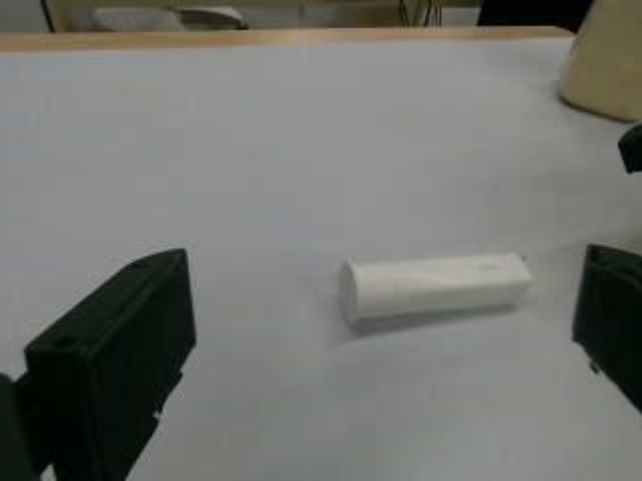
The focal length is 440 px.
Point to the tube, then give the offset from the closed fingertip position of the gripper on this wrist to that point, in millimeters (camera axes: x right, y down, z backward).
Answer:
(434, 287), offset (36, 13, -78)

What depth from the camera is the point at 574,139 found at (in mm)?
349

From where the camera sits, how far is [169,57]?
1.227 feet

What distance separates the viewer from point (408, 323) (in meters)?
0.200

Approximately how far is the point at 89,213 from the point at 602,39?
402 millimetres

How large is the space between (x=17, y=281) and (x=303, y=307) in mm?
128

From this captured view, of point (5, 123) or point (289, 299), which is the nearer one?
point (289, 299)

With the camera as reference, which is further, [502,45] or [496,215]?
[502,45]

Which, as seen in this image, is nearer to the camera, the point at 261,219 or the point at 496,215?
the point at 261,219

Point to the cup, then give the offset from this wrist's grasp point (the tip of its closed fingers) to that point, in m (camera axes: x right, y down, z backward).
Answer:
(634, 51), offset (0.240, -0.161, -0.227)

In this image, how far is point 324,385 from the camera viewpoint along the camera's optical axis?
0.174 metres

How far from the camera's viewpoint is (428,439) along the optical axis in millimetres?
162

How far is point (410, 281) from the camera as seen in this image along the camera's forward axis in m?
0.188

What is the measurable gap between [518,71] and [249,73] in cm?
27.8

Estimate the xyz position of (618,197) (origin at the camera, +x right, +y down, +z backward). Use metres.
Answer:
(0.208, -0.030, -0.293)

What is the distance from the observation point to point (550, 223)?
26.5 centimetres

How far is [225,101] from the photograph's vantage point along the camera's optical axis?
33.0 centimetres

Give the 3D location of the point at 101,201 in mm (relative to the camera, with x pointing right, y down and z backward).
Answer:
(-119, -21, -240)

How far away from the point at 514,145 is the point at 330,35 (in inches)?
10.50
